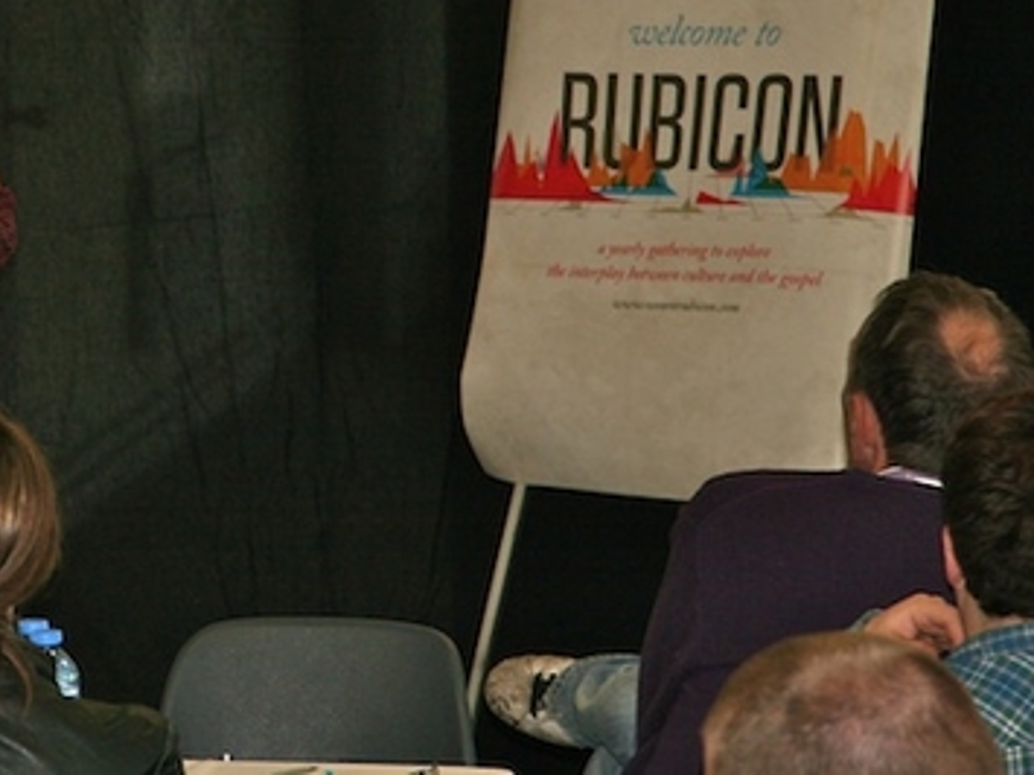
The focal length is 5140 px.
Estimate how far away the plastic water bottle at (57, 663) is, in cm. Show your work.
Endpoints: (38, 623), (81, 696)
True size ≈ 9.7 cm
Size in pixels = √((81 - 38)² + (696 - 623)²) = 85 px
Depth = focal length · true size / size in pixels = 5140 · 9.7 / 85 = 586.6 cm
